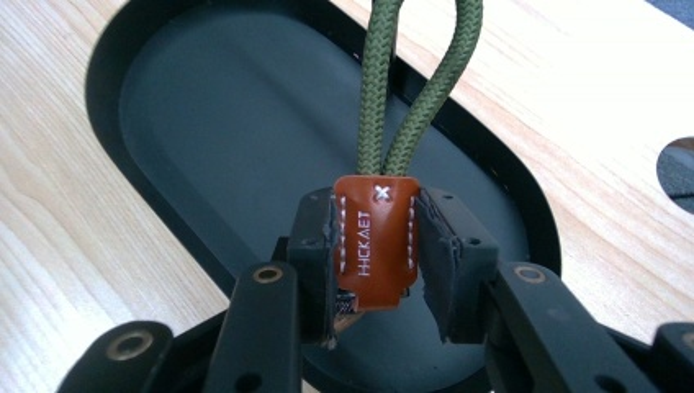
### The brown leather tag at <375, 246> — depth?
3.8in

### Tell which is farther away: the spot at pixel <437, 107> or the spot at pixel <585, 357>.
The spot at pixel <437, 107>

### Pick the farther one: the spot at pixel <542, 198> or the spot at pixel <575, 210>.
The spot at pixel <575, 210>

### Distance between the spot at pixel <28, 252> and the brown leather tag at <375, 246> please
9.0in

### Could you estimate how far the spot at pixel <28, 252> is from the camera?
8.3in

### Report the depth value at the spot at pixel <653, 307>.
7.3in

